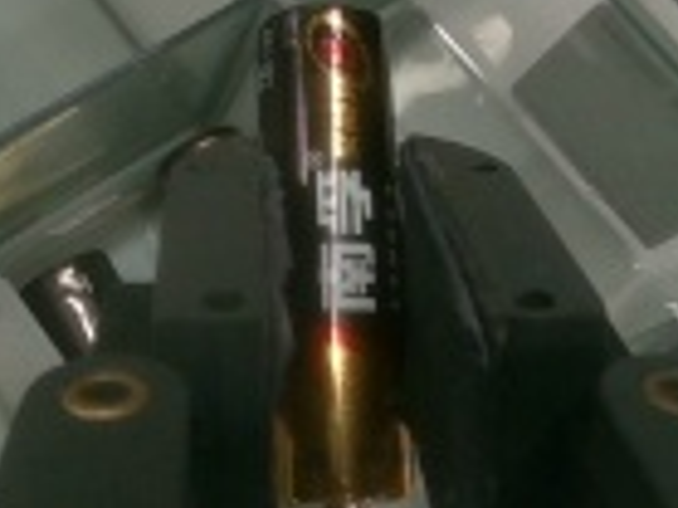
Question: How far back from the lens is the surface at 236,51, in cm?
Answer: about 13.6 centimeters

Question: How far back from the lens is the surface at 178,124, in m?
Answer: about 0.152 meters

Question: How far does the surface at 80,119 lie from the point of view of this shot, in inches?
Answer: about 4.7 inches

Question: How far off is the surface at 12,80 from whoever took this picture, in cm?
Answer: about 15.4 centimeters

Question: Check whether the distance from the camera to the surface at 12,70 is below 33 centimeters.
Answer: yes

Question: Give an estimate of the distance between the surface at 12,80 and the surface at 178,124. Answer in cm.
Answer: about 2.7 centimeters

